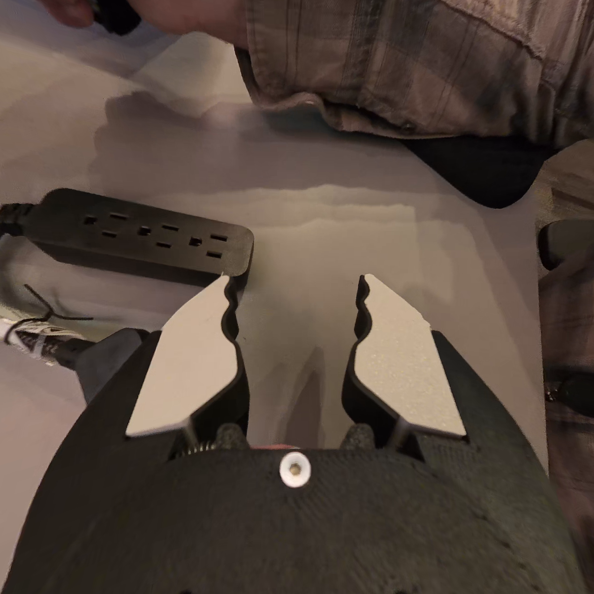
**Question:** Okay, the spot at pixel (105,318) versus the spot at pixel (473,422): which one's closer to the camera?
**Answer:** spot at pixel (473,422)

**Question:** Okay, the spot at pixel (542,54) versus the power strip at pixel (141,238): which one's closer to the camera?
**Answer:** power strip at pixel (141,238)

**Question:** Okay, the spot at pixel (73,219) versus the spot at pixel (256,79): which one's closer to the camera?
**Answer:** spot at pixel (73,219)

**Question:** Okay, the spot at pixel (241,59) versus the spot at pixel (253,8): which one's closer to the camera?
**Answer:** spot at pixel (253,8)

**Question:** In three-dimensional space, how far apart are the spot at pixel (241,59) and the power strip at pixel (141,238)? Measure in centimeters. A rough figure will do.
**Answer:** 15

